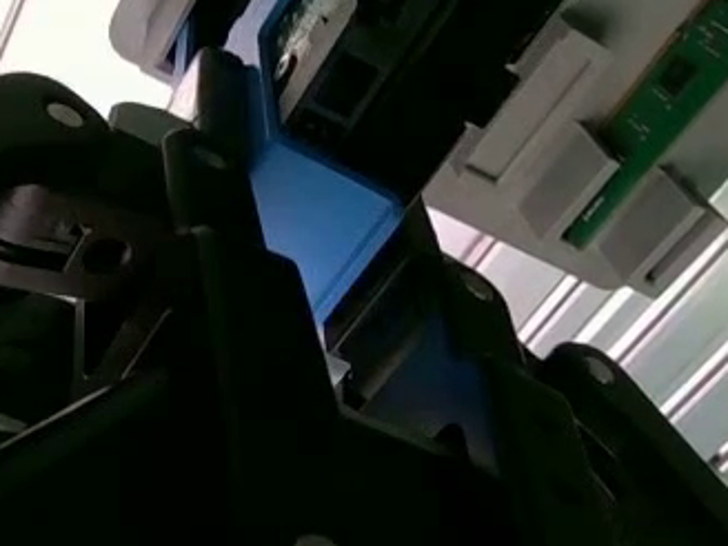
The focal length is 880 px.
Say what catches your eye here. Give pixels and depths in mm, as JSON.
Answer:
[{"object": "green circuit stick", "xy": [726, 32], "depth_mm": 267}]

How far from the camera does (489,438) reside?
0.301 feet

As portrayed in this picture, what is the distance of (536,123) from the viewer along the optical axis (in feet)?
0.93

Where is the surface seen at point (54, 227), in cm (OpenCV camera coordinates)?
(-3.7, -0.5, 10.0)

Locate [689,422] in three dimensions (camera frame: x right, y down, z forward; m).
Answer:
(0.132, 0.061, 0.392)

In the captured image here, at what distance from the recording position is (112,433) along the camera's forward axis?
0.07m

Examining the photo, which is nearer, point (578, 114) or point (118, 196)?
point (118, 196)

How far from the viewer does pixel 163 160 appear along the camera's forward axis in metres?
0.11

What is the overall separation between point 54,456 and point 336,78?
0.219ft

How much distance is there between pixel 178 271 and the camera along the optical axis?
3.53 inches

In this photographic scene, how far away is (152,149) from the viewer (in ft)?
0.37

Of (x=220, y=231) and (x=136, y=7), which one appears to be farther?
(x=136, y=7)

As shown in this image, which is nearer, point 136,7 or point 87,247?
point 87,247

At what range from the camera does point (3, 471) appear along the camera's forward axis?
0.07 m

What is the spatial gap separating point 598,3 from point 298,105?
0.593 ft

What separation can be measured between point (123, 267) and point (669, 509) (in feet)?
0.23

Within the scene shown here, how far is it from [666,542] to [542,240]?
194mm

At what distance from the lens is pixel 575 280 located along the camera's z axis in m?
0.34
